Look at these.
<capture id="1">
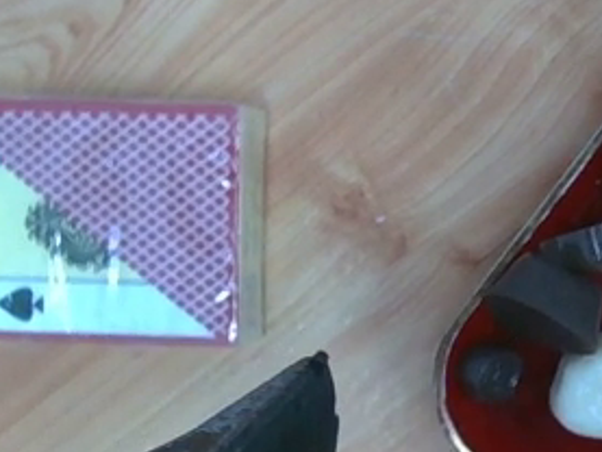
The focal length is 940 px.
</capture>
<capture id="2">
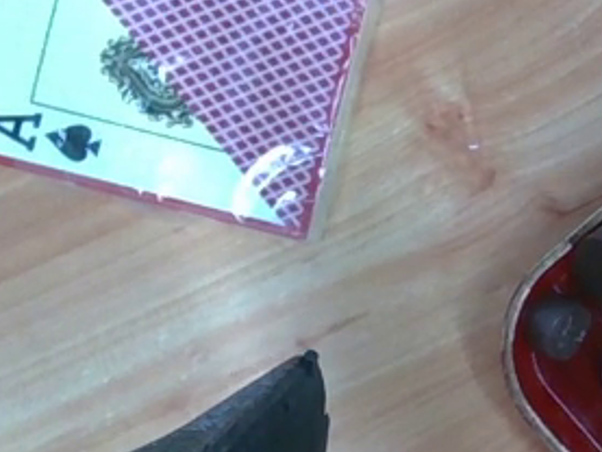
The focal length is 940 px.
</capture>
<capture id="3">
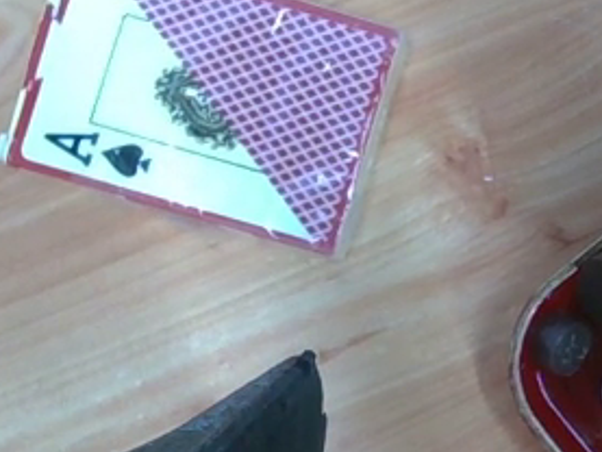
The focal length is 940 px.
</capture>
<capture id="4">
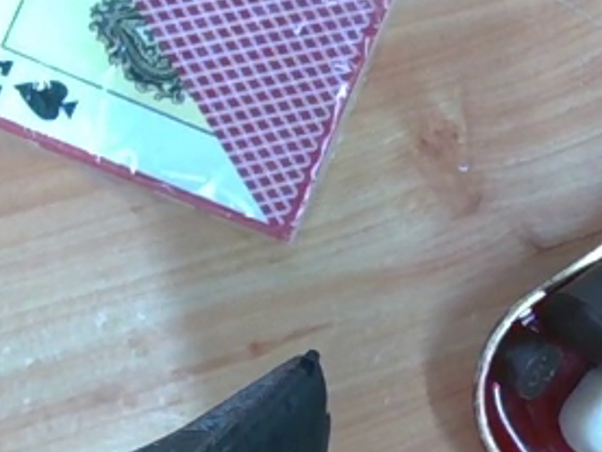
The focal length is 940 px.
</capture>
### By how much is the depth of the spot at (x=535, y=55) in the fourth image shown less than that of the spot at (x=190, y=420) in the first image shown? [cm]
4.2 centimeters.

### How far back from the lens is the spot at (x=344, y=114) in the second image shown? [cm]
23.9 centimeters.

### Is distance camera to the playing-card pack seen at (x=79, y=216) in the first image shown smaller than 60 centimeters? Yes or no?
Yes.

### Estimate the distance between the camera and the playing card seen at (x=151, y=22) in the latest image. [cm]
22.6 centimeters.

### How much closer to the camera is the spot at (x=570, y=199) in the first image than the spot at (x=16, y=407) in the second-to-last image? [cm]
4.8 centimeters.

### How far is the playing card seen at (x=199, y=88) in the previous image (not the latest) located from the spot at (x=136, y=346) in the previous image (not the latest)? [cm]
7.6 centimeters.

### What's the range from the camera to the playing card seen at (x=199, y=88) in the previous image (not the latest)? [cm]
26.8 centimeters.

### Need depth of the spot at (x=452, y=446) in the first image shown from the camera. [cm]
26.7 centimeters.

